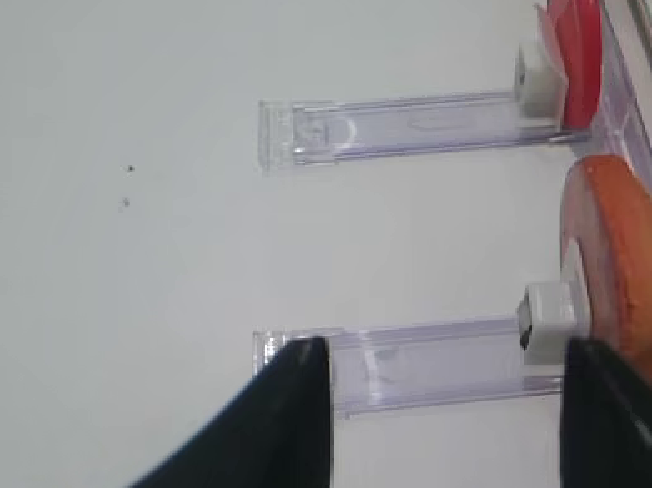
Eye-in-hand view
Operator: Is the robot's tool lined up with the tomato slice at <576, 37>, allowing 2 centimeters of error?
Robot: Nope
Operator: How far forward must the end effector still travel before its fingertips come level with the tomato slice at <576, 37>? No need to be exact.
Robot: ~24 centimeters
